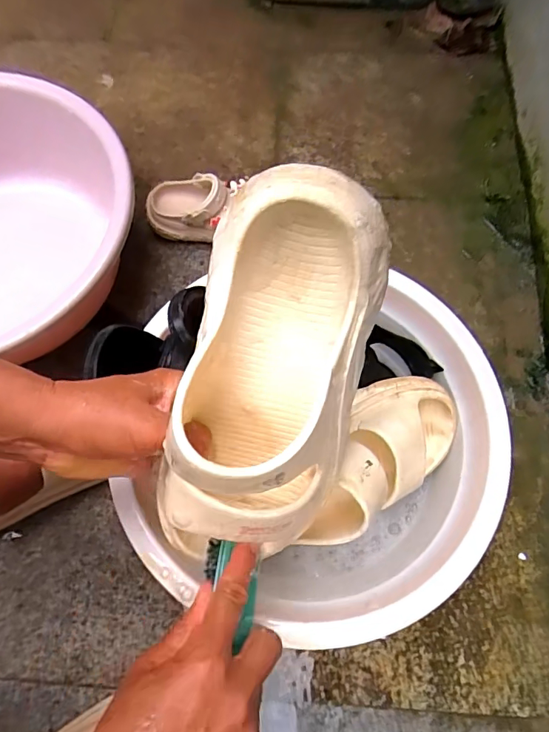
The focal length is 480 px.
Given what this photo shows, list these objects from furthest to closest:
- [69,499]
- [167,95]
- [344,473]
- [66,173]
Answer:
1. [167,95]
2. [66,173]
3. [69,499]
4. [344,473]

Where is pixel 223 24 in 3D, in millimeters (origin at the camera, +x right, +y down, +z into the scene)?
(-85, -571, 795)

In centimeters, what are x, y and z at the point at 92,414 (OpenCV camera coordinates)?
(-11.0, 2.9, 28.7)

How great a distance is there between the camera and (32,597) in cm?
48.9

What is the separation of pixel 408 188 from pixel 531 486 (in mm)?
416

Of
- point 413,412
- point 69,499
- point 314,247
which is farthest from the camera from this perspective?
point 69,499

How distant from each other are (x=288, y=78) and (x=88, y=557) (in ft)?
2.41

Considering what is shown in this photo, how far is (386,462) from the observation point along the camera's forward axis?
410 millimetres

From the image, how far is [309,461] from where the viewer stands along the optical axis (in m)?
0.29

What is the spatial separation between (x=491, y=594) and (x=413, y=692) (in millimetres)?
122

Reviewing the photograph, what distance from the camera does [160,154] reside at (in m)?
0.68

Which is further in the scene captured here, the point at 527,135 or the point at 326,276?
the point at 527,135

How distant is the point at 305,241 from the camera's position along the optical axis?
0.27 metres

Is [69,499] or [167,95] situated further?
[167,95]

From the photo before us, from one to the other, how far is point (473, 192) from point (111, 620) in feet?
2.22

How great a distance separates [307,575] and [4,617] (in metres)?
0.31

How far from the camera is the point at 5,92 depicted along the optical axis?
562 mm

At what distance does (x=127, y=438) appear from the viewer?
0.29m

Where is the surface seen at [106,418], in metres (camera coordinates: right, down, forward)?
(-0.102, 0.032, 0.288)

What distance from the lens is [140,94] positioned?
752 mm

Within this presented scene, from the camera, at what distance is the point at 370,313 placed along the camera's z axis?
27.0 centimetres

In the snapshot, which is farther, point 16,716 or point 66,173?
point 66,173

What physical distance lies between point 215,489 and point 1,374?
0.14 m
